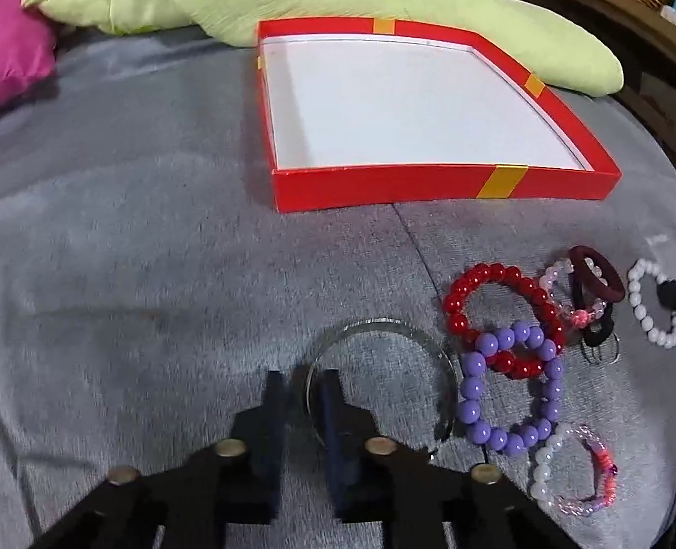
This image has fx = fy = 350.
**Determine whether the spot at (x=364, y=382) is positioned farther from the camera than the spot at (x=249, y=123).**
no

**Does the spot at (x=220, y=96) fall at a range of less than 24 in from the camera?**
yes

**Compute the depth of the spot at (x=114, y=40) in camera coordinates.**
11.3 in

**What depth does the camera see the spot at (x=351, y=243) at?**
6.7 in

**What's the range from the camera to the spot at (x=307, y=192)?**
6.8 in

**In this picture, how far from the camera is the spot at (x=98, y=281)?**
5.5 in

